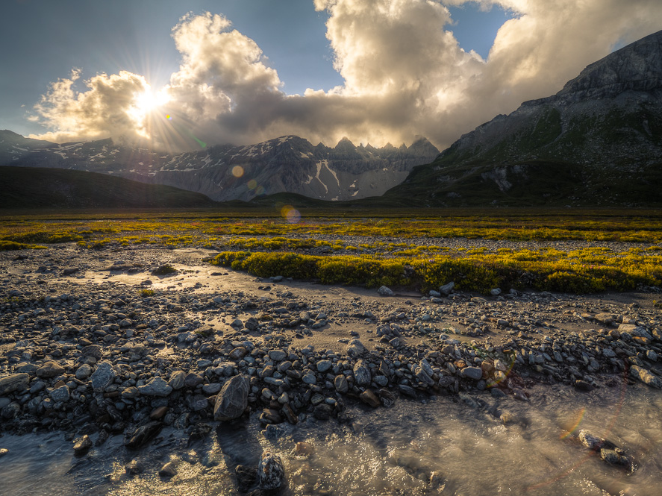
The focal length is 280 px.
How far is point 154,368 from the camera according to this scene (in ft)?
23.1

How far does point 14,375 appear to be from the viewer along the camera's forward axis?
6.29 meters

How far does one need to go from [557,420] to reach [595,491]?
1.51 metres

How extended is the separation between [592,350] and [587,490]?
15.4 ft

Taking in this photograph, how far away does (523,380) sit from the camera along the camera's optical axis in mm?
6787

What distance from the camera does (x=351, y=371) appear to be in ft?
22.9

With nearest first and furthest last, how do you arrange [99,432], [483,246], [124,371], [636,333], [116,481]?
[116,481]
[99,432]
[124,371]
[636,333]
[483,246]

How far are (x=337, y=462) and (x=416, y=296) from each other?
9.04 meters

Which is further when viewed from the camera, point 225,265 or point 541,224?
point 541,224

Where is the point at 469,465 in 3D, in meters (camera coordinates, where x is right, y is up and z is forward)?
(2.35, -3.70, 4.73)

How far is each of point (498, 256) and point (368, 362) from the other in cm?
1601

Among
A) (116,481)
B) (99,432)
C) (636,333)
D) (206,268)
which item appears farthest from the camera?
(206,268)

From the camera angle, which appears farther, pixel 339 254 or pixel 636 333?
pixel 339 254

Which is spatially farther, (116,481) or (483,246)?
(483,246)

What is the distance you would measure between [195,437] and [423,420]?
4476mm

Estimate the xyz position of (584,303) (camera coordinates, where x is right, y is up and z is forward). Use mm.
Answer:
(10345, -2295, 11225)

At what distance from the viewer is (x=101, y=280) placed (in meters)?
16.3

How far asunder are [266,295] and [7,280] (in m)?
14.4

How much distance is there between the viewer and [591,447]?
16.2 feet

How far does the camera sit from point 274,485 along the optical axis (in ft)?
14.5

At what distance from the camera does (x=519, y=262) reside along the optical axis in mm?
15565

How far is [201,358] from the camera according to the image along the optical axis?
7.49 metres

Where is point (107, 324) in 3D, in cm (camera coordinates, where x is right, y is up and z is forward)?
(-725, -250, 949)
